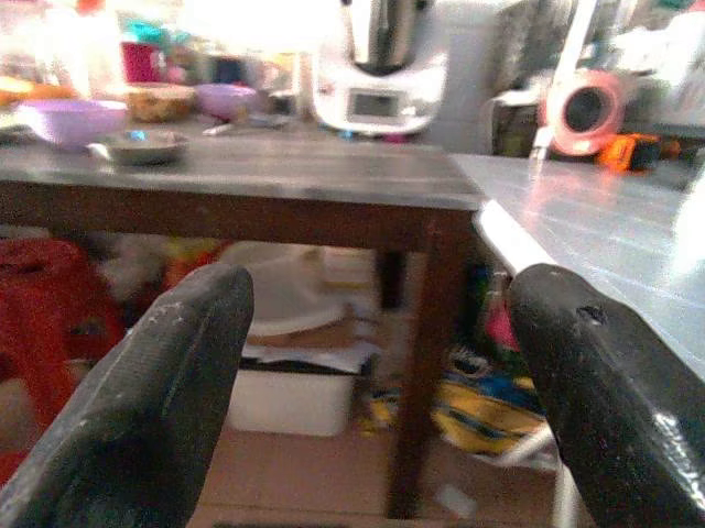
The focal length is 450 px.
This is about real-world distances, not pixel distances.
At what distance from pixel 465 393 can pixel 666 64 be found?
76.4cm

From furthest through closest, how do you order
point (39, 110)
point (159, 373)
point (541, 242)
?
point (39, 110), point (541, 242), point (159, 373)

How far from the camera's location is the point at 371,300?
1159 mm

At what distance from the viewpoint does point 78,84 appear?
2.700 ft

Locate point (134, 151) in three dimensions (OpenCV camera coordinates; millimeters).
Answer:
(-306, -154, 612)

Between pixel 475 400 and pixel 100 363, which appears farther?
pixel 475 400

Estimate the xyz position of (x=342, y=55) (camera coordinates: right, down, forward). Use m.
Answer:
(-0.032, -0.450, 0.964)

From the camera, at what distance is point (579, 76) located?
2.651ft

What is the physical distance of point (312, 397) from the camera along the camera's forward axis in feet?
3.385

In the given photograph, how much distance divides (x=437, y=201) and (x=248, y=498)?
0.761 m

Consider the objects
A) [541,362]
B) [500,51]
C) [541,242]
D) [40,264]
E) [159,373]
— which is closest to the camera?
[159,373]

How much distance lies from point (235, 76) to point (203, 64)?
0.296ft

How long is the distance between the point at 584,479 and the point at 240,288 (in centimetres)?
7.0

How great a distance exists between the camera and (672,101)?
85.4 cm

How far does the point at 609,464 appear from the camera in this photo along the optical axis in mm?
65

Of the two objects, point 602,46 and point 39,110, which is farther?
point 602,46

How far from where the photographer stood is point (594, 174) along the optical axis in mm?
794

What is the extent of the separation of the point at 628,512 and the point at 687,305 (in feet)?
1.133

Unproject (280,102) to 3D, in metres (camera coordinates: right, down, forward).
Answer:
(-0.187, -0.391, 1.088)

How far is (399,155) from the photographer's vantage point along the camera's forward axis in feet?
2.636

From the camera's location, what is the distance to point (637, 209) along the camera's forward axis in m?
0.593

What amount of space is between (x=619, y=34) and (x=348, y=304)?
86.5 centimetres

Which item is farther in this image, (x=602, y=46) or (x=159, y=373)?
(x=602, y=46)
